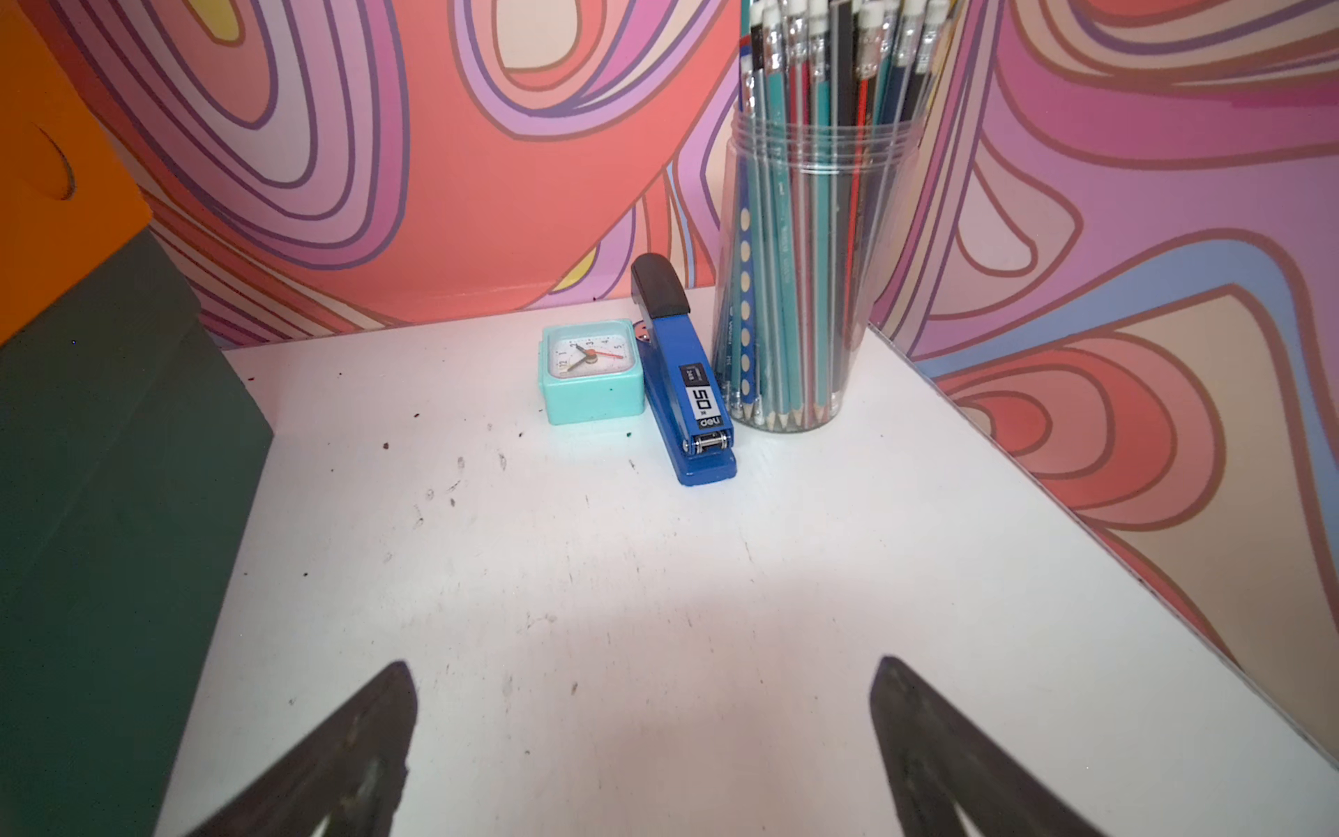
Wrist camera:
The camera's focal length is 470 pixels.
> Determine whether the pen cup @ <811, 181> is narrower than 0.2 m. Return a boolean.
true
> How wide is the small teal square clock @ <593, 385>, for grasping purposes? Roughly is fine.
0.06 m
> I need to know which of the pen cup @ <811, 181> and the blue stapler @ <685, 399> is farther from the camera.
the blue stapler
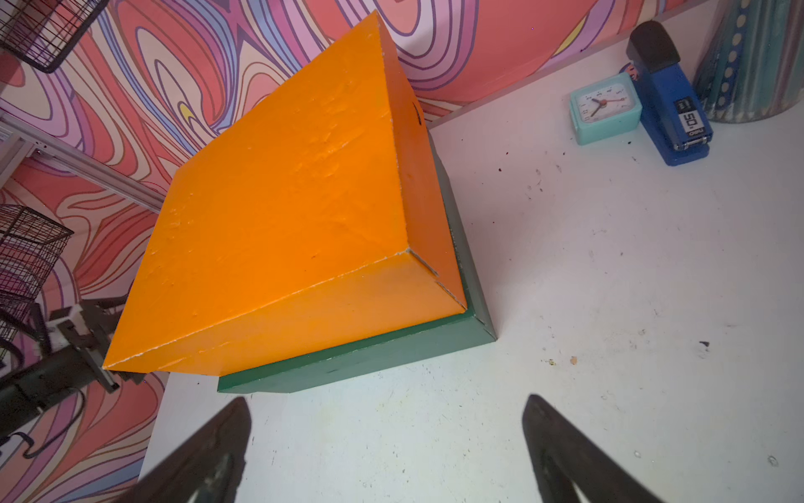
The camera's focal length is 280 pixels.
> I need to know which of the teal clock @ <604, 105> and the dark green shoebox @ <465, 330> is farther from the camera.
the teal clock
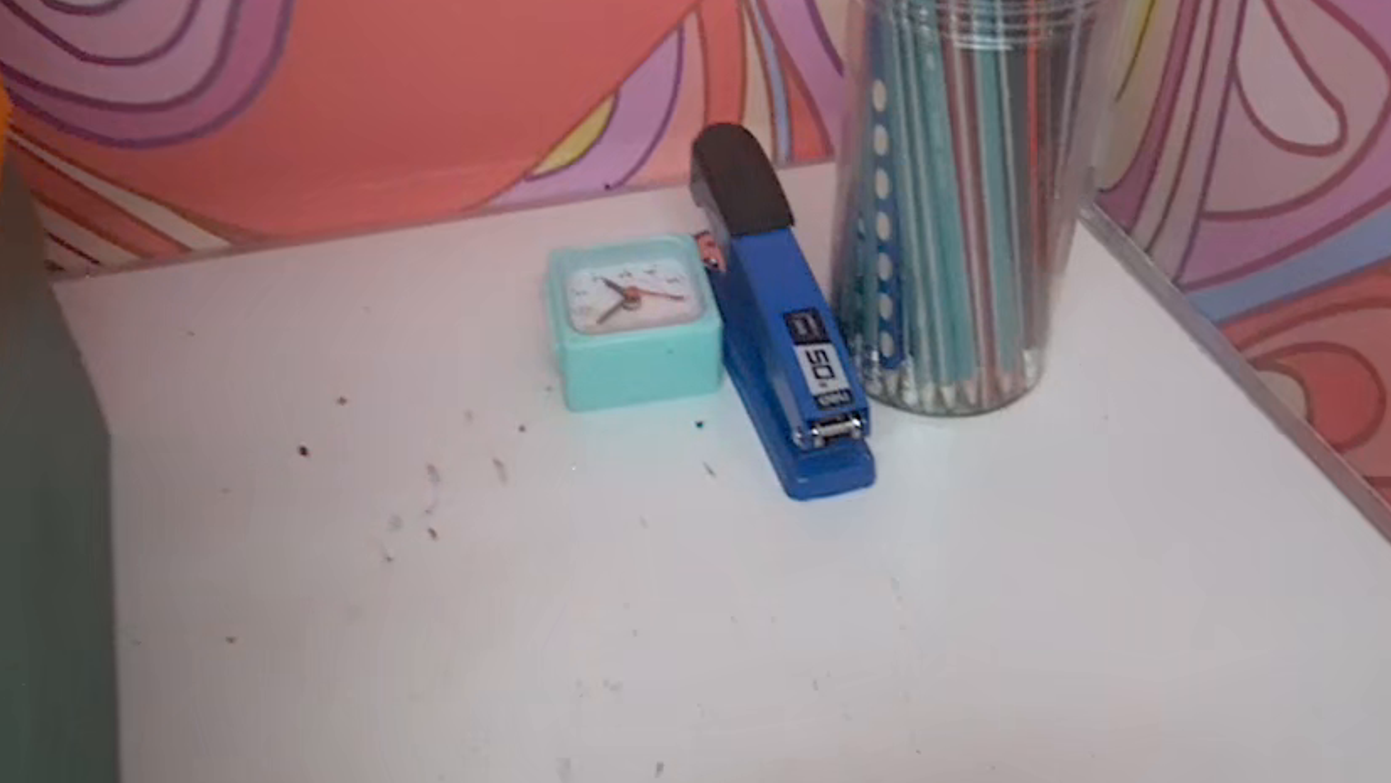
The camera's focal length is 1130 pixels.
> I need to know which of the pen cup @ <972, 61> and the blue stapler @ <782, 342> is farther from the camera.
the blue stapler
